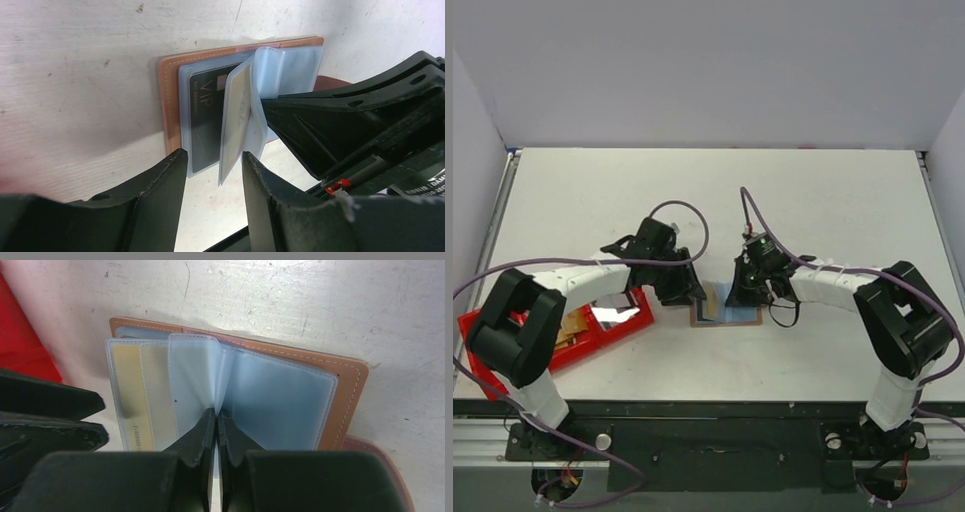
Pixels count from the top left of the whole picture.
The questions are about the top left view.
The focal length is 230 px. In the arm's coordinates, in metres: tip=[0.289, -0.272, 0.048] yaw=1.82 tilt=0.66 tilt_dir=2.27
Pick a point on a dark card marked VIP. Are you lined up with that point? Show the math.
Dark card marked VIP: at (202, 118)
Going straight down, the gripper lands at: (190, 131)
Offset right in the image ≈ 0.010 m
Offset up in the image ≈ 0.008 m
Image right, in the arm's axes = (cos(yaw), sin(yaw)) = (cos(1.82), sin(1.82)) = (-0.247, 0.969)
Image up, in the arm's axes = (-sin(yaw), cos(yaw)) = (-0.969, -0.247)
Move = offset right · image right + offset up · image up = 0.010 · (-0.247, 0.969) + 0.008 · (-0.969, -0.247) = (-0.010, 0.008) m
New position = tip + move = (0.289, -0.272) + (-0.010, 0.008) = (0.279, -0.264) m
Length of the move = √((-0.010)² + 0.008²) = 0.013 m
Lined up (within 0.02 m)? 0.013 < 0.02, so yes
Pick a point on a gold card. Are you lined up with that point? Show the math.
Gold card: at (239, 97)
Going straight down, the gripper lands at: (190, 131)
Offset right in the image ≈ 0.035 m
Offset up in the image ≈ 0.023 m
Image right, in the arm's axes = (cos(yaw), sin(yaw)) = (cos(1.82), sin(1.82)) = (-0.247, 0.969)
Image up, in the arm's axes = (-sin(yaw), cos(yaw)) = (-0.969, -0.247)
Move = offset right · image right + offset up · image up = 0.035 · (-0.247, 0.969) + 0.023 · (-0.969, -0.247) = (-0.031, 0.028) m
New position = tip + move = (0.289, -0.272) + (-0.031, 0.028) = (0.258, -0.244) m
Length of the move = √((-0.031)² + 0.028²) = 0.042 m
Lined up (within 0.02 m)? 0.042 ≥ 0.02, so no
